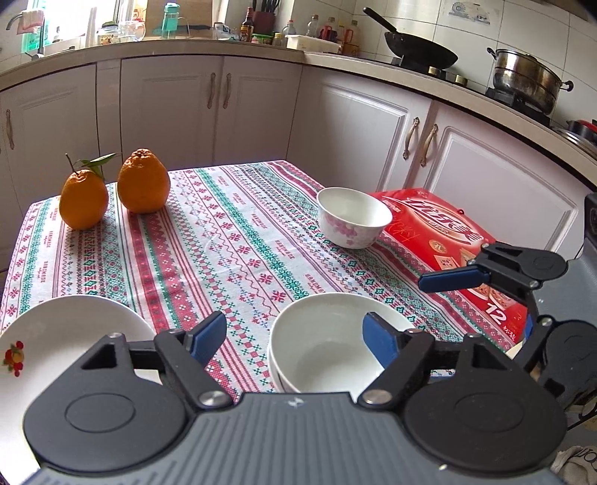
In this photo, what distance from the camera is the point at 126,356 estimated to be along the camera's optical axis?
0.244 feet

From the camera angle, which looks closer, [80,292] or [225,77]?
[80,292]

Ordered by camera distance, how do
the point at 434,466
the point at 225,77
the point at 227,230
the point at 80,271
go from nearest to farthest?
the point at 434,466 → the point at 80,271 → the point at 227,230 → the point at 225,77

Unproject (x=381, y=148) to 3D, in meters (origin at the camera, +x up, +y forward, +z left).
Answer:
(0.343, 0.861, -0.289)

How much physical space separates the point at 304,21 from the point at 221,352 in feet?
4.878

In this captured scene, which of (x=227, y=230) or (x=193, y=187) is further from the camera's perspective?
(x=193, y=187)

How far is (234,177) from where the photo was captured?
1.643 feet

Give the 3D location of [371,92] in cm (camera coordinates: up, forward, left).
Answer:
(53.7, 80.9, -25.8)

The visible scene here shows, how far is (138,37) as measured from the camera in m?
0.664

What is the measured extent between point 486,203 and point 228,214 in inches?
26.71

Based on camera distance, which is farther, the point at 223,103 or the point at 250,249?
the point at 223,103

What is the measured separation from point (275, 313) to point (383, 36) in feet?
5.055

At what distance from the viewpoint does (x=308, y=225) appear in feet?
1.343

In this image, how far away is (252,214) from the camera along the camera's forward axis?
1.340ft

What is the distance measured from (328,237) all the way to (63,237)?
0.375m

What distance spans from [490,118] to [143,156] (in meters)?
0.748

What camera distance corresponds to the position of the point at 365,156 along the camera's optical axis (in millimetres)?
923

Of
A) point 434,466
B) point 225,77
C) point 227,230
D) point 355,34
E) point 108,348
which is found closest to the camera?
point 434,466

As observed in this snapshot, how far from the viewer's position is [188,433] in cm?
4.4

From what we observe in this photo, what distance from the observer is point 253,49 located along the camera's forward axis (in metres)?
0.823

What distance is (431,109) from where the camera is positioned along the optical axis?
671 millimetres

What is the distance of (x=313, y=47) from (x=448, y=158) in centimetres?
77.9

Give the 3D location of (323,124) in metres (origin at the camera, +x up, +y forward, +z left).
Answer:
(0.512, 1.043, -0.114)
